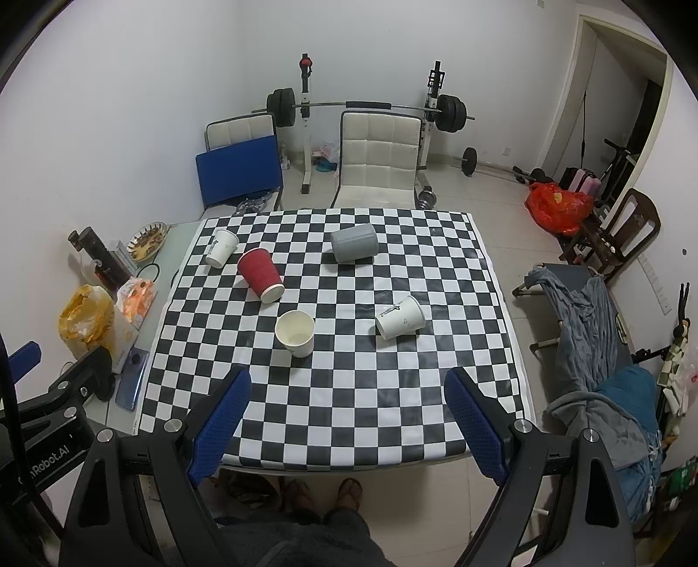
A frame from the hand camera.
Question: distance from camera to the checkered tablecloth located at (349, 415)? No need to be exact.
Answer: About 48 cm

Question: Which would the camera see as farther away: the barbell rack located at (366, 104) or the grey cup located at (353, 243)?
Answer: The barbell rack

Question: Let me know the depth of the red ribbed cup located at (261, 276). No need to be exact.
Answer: About 58 cm

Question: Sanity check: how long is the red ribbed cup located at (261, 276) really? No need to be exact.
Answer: About 13 cm

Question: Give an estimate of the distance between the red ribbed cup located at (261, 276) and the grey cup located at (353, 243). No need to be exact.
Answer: About 23 cm

